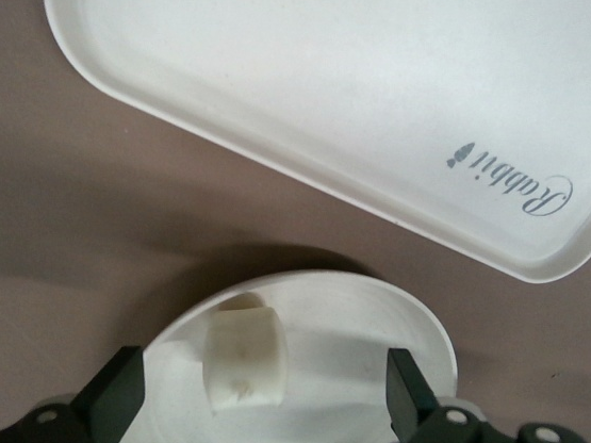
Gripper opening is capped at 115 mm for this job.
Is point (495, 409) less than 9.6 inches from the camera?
No
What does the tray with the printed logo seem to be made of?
Probably plastic
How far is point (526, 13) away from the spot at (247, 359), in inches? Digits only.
7.7
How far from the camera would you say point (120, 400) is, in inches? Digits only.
5.1
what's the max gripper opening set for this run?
115 mm
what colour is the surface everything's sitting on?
Brown
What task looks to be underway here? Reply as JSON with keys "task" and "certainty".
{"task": "gripper positioned over a round dish, possibly to pick up the pale item in it", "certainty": "medium"}
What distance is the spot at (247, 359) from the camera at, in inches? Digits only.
6.9
